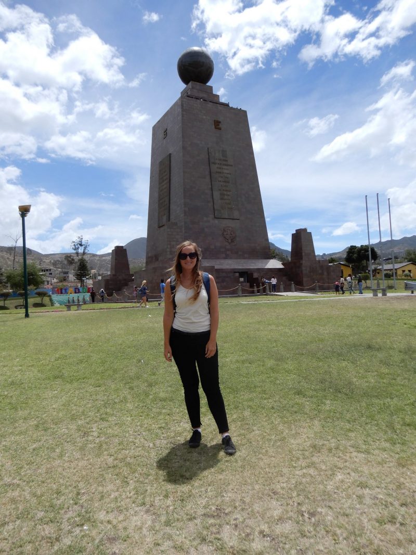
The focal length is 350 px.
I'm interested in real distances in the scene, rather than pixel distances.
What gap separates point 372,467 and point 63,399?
3371 millimetres

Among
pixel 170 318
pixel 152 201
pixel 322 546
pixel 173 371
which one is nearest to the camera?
pixel 322 546

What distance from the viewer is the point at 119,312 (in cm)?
1421

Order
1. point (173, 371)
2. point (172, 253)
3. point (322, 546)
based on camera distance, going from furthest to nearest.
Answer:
point (172, 253)
point (173, 371)
point (322, 546)

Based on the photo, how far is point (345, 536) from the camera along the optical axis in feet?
6.29

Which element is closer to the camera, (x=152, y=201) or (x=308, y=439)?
(x=308, y=439)

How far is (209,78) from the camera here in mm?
27750

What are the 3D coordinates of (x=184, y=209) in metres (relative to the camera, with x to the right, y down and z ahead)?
(-1.60, -4.70, 24.31)

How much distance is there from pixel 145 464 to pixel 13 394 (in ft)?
8.53

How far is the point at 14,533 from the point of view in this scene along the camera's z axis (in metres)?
2.05

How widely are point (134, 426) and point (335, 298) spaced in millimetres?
13864

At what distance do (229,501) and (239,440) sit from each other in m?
0.83

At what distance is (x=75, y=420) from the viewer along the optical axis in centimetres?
364

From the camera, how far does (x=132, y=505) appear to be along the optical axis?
2.26 meters

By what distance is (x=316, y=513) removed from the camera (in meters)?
2.11

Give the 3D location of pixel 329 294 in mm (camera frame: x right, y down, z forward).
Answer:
(7623, 1040, 22031)

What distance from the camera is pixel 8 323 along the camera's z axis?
1187cm

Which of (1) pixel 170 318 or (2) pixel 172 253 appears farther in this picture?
(2) pixel 172 253

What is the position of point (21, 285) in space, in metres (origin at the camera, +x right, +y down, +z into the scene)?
(-24.37, 1.02, 46.06)

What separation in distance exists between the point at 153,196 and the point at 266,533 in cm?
2833

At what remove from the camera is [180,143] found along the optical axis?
25188mm

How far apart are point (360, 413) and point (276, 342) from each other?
9.59 feet

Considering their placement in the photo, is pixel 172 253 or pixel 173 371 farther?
pixel 172 253
